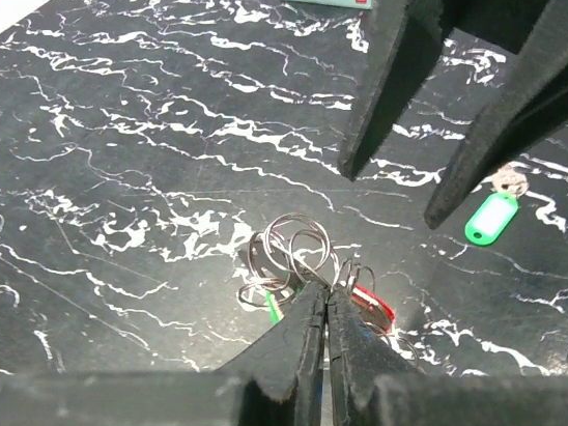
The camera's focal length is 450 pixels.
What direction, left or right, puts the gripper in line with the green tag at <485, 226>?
right
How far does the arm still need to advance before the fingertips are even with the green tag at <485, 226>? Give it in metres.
0.124 metres
